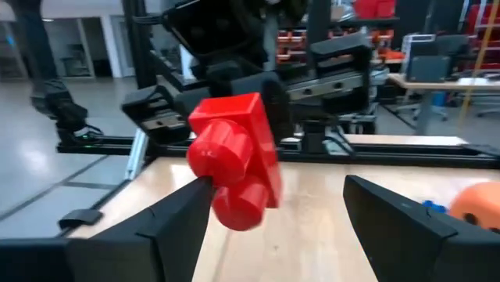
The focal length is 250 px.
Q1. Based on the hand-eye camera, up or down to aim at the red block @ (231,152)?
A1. Up.

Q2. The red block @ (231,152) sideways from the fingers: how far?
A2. Left by 1.8 cm.

